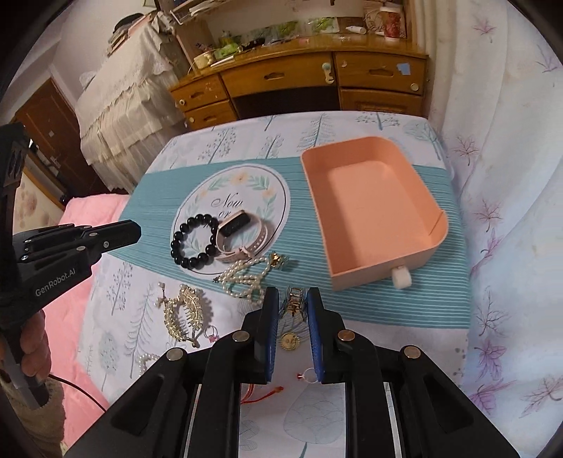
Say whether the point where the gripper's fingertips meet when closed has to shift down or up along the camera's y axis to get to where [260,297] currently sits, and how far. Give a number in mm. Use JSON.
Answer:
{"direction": "down", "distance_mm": 24}

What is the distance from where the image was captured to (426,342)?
0.17 metres

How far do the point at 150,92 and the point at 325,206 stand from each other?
125.0 centimetres

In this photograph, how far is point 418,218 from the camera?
0.23 m

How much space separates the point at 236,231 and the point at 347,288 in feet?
0.54

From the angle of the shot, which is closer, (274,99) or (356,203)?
(356,203)

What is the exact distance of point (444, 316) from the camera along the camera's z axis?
0.17 meters

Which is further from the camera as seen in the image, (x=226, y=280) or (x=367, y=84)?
(x=367, y=84)

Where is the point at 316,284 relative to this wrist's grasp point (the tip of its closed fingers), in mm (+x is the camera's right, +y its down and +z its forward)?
(27, 8, 98)

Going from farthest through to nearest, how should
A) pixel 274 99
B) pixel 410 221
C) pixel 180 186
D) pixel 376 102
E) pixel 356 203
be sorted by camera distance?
1. pixel 274 99
2. pixel 376 102
3. pixel 180 186
4. pixel 356 203
5. pixel 410 221

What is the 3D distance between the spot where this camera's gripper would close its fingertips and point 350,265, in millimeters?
116

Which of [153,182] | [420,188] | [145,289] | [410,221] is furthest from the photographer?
[153,182]

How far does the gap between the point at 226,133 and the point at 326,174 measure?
11.21 inches

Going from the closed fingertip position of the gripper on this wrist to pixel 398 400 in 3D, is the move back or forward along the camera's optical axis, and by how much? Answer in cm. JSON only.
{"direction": "back", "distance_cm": 7.7}

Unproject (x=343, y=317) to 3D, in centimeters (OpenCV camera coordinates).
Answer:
(5.3, 7.5, 20.4)

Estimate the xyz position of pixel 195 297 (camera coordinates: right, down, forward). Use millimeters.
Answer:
(-122, 70, 253)

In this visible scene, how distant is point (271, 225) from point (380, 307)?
166 millimetres

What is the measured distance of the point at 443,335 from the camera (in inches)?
6.48

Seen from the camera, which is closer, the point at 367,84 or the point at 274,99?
the point at 367,84

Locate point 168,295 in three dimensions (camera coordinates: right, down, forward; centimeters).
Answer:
(-17.5, 7.5, 26.6)

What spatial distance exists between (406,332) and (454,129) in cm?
54.9

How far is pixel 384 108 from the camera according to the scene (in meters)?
0.68

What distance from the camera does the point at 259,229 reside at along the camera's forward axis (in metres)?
0.26

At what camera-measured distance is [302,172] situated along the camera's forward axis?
1.017 ft

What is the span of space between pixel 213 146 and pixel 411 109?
0.75 meters

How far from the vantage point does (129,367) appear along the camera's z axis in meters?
0.22

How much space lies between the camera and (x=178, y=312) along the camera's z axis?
24.9 cm
